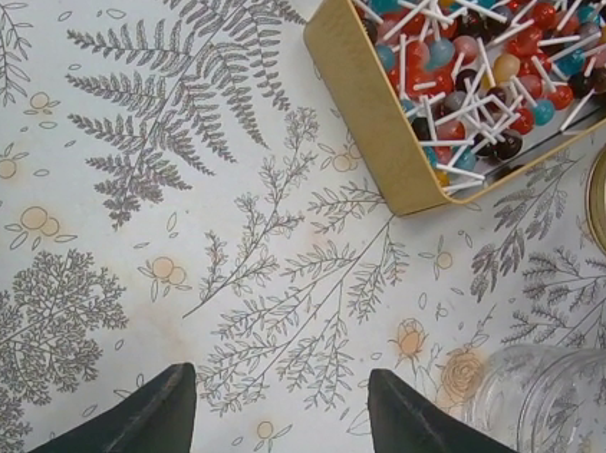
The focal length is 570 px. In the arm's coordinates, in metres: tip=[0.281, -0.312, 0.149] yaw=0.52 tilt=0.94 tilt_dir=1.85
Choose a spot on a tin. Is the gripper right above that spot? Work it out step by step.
Tin: pixel (513, 63)
Where the gripper would land: (204, 356)
Gap right in the picture ≈ 0.157 m
Gap up in the picture ≈ 0.153 m
Picture right, in the arm's axes = (cos(yaw), sin(yaw)) = (cos(0.52), sin(0.52)) = (0.868, 0.497)
Picture up, in the arm's axes = (-sin(yaw), cos(yaw)) = (-0.497, 0.868)
Move = gap right × picture right + gap up × picture up = 0.157 × (0.868, 0.497) + 0.153 × (-0.497, 0.868) = (0.060, 0.211) m
Goal = tip + move = (0.281, -0.312) + (0.060, 0.211) = (0.341, -0.101) m
Length of the move = √(0.060² + 0.211²) = 0.219 m
Lined up (within 0.02 m)? 0.219 ≥ 0.02, so no
